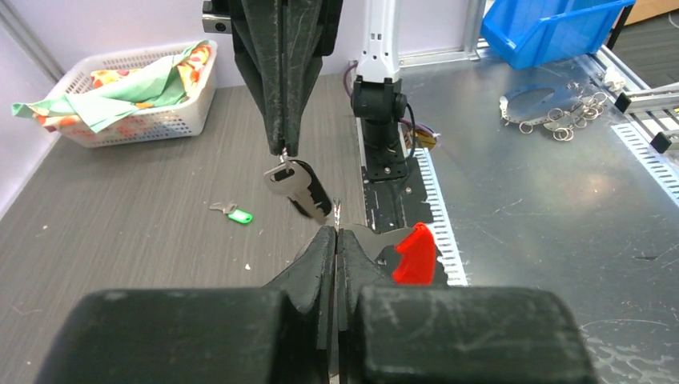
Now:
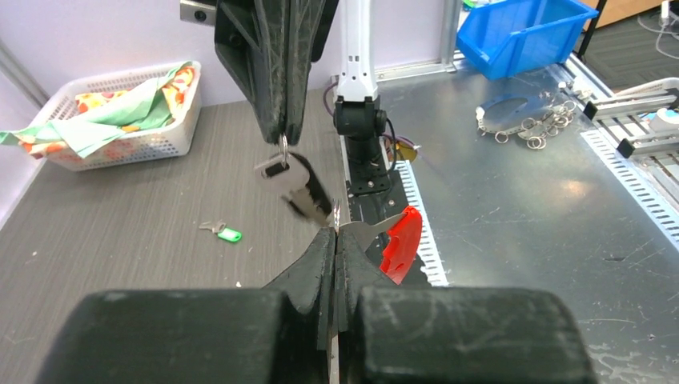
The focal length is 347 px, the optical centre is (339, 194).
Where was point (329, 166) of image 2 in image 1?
[345, 151]
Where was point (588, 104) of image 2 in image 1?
[620, 96]
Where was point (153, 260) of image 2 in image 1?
[162, 238]
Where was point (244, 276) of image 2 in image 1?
[254, 258]
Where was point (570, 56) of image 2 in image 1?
[601, 47]
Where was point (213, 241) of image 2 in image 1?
[223, 222]
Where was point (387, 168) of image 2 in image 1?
[405, 155]
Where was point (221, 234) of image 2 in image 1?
[232, 215]
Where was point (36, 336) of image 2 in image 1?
[43, 308]
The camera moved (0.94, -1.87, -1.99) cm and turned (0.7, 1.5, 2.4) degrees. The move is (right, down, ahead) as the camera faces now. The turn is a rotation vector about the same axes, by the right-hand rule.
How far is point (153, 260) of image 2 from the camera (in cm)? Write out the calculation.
In image 1: (162, 238)
Lens distortion: small
Corrected for the turn = (162, 238) rotated by (-0.7, -1.5, -2.4) degrees = (152, 251)
Parallax in y = 251 - 260 = -9 px, too small to triangulate
Depth by eye ≈ 59.8 cm
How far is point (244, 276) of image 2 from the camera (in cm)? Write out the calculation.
In image 1: (254, 258)
Lens distortion: small
Corrected for the turn = (254, 258) rotated by (-0.7, -1.5, -2.4) degrees = (247, 267)
Parallax in y = 267 - 276 = -9 px, too small to triangulate
Depth by eye ≈ 55.7 cm
